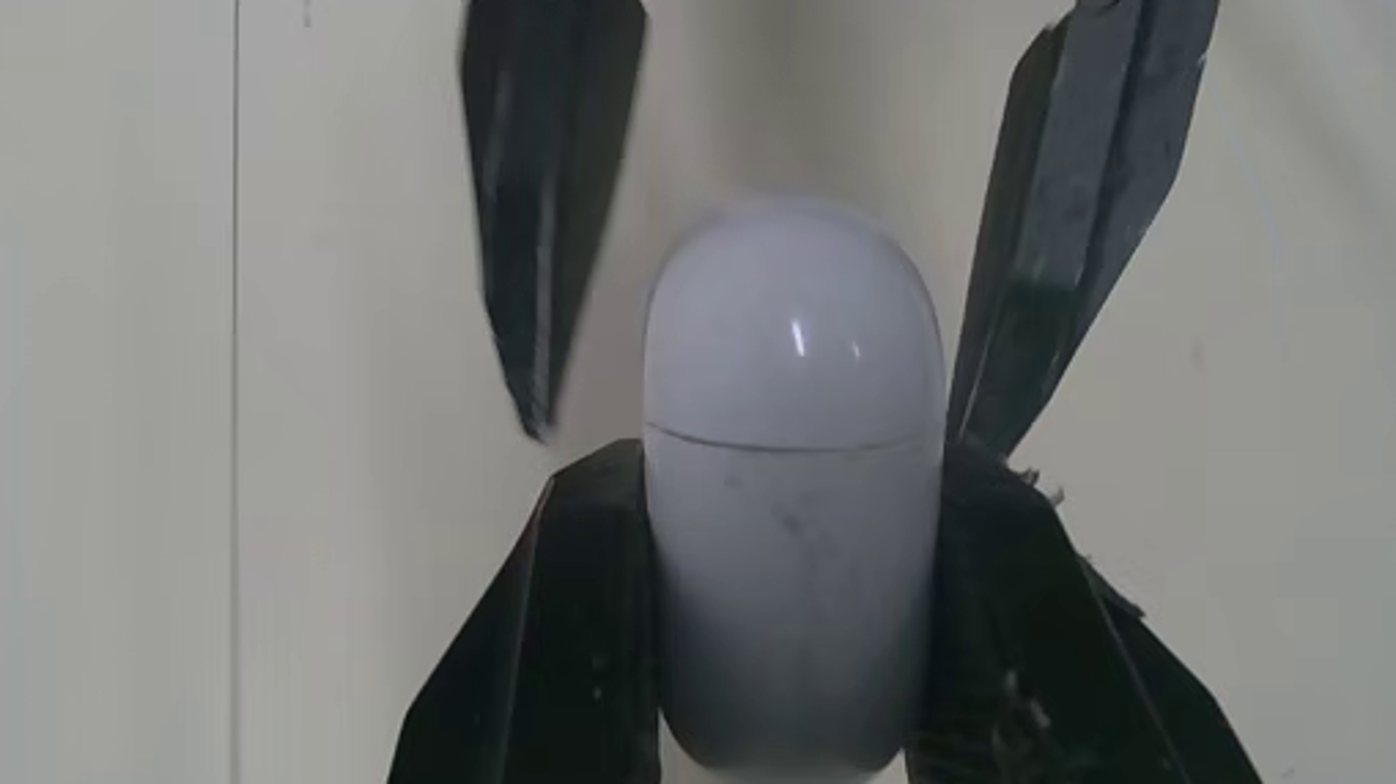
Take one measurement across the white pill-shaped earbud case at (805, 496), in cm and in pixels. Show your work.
Real size ≈ 2.0 cm
Edges: (645, 496), (939, 496)
Size in the image = 939 − 645 = 294 px
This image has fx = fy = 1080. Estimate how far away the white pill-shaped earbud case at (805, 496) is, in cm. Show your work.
Depth = focal length × real size ÷ size in the image = 1080 × 2.0 ÷ 294 = 7.3 cm
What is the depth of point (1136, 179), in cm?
10.3
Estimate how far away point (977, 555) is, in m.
0.070
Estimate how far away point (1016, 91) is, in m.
0.118
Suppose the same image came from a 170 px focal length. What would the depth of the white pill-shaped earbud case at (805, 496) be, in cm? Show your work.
Depth = focal length × real size ÷ size in the image = 170 × 2.0 ÷ 294 = 1.2 cm
